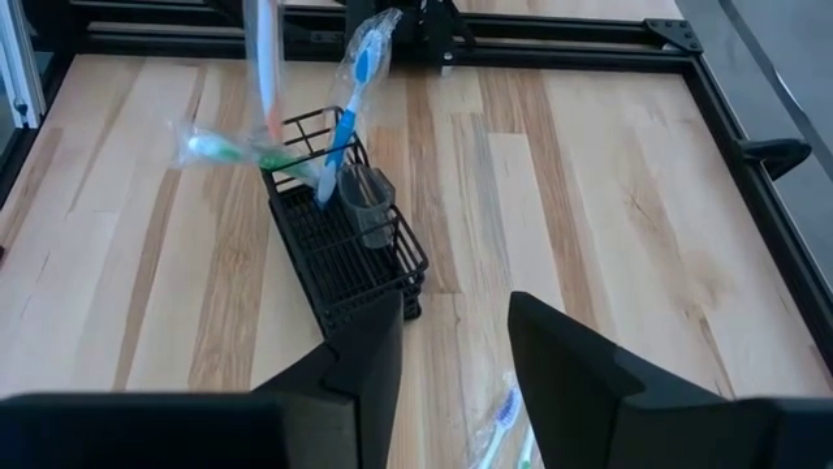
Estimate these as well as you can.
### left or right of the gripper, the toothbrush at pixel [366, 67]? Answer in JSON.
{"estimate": "left"}

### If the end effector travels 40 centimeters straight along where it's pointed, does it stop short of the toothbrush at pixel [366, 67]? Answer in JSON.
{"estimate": false}

